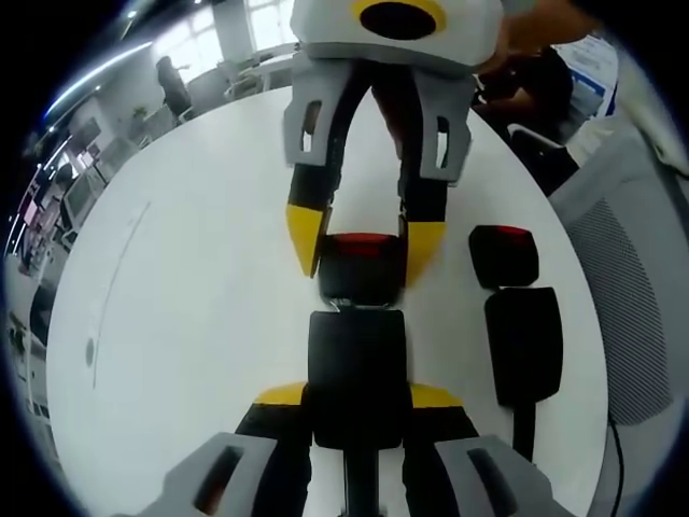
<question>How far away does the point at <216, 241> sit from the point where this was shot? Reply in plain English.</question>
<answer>Seen from the camera, the point at <216, 241> lies at a depth of 18.3 cm.</answer>
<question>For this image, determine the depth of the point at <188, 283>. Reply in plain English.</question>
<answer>The camera's distance to the point at <188, 283> comes out to 16.3 cm.</answer>
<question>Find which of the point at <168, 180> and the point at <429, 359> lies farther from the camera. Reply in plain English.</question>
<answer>Between the point at <168, 180> and the point at <429, 359>, the one lying at greater depth is the point at <168, 180>.</answer>
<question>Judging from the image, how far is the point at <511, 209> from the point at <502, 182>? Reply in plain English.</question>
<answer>Between the point at <511, 209> and the point at <502, 182>, the distance is 4.5 cm.</answer>
